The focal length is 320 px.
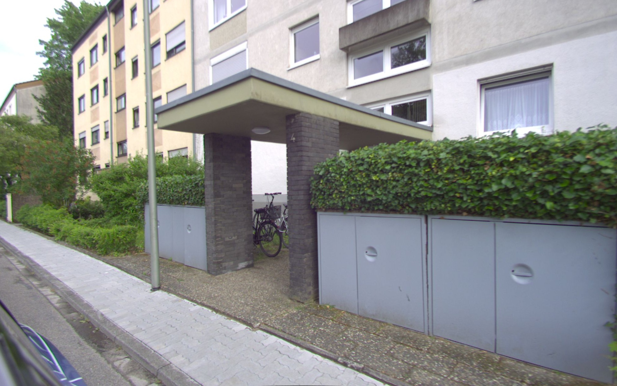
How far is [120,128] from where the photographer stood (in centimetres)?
1971

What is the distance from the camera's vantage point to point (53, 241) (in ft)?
30.9

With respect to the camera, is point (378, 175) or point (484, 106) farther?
point (484, 106)

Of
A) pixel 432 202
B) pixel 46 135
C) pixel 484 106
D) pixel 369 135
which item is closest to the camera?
pixel 432 202

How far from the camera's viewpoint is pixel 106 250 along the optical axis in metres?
7.15

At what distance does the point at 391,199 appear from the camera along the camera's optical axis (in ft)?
10.1

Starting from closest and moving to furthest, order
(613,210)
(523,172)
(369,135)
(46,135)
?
1. (613,210)
2. (523,172)
3. (369,135)
4. (46,135)

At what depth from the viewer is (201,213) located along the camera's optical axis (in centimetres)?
552

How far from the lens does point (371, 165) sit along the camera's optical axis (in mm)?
3292

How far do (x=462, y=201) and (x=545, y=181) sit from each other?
590 mm

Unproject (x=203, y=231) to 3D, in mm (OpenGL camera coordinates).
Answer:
(-1712, -655, -5464)

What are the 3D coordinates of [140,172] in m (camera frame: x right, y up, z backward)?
(-5.20, 0.60, -10.22)

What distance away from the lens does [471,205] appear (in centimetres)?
265

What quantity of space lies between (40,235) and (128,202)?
13.7 ft

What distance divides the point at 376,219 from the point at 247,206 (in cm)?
263

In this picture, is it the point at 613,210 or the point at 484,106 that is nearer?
the point at 613,210

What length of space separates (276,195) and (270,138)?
94.3 inches

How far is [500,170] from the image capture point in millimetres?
2480

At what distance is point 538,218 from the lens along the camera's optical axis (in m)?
2.38

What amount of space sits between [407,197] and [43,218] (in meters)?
12.9

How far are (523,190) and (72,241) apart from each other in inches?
386

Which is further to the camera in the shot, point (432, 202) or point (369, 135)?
point (369, 135)

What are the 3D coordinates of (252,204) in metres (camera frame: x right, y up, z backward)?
(-0.91, -0.21, -5.64)
